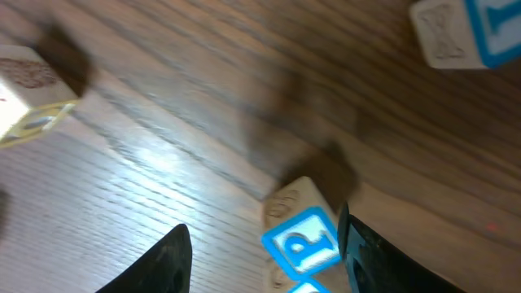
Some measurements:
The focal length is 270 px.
- Is the gripper going to be short of the yellow-faced cube at x=38, y=98 even after moving 52mm in the direction it points?
- Nope
- Is the gripper going to be short of the blue-lettered cube at x=467, y=28 even after moving 60mm in the direction it points?
- Nope
- Is the target, the blue-lettered cube at x=467, y=28, left or right of where the fingers are?
- Right
